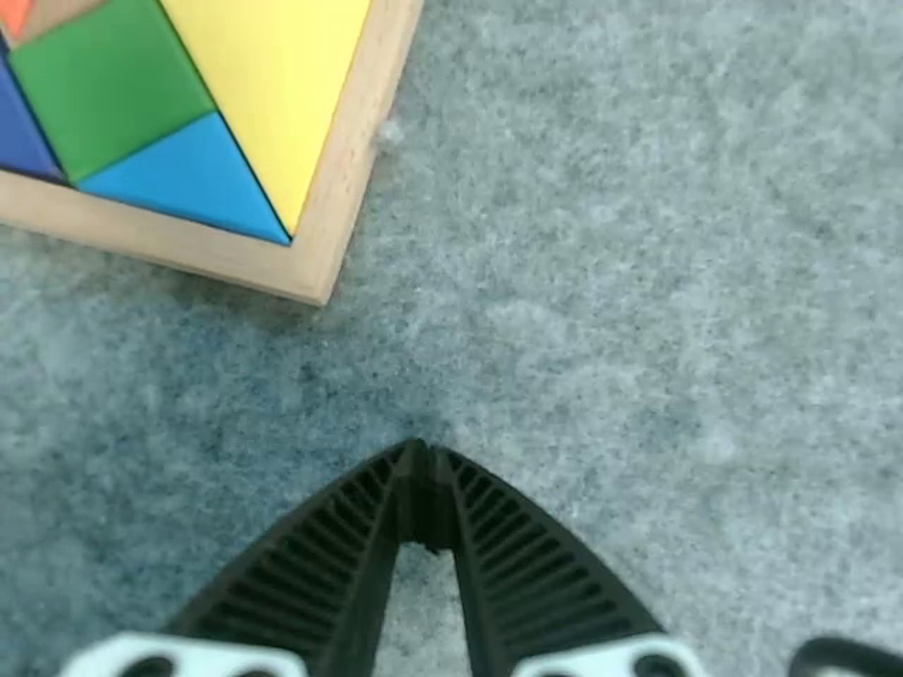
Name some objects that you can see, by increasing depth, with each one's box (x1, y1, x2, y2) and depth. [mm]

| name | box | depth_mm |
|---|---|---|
| wooden tangram tray | [0, 0, 423, 305] | 130 |
| blue triangle block | [0, 54, 62, 182] | 130 |
| blue triangle block | [78, 113, 291, 245] | 131 |
| green square block | [8, 0, 214, 183] | 134 |
| yellow triangle block | [162, 0, 371, 234] | 136 |

